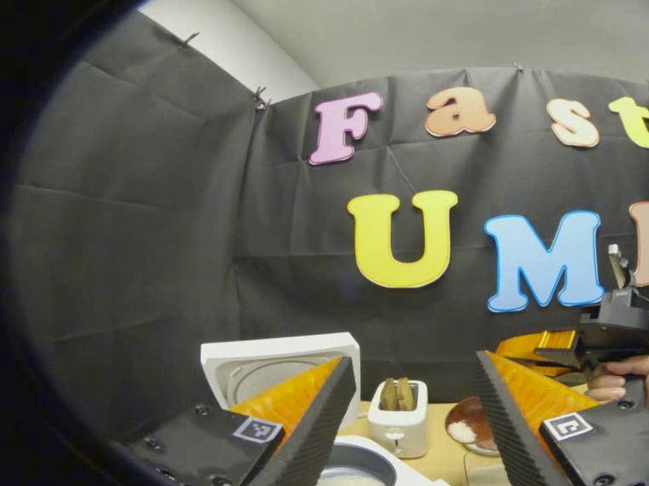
distance from camera to the toaster at (398,424)? Answer in centimeters. Round it. Answer: 44 cm.
distance from camera to the spot at pixel (526,257)? Answer in centimeters. Round it. Answer: 61 cm.
distance from camera to the spot at pixel (393,49)? Answer in centimeters. Round it. Answer: 197 cm.
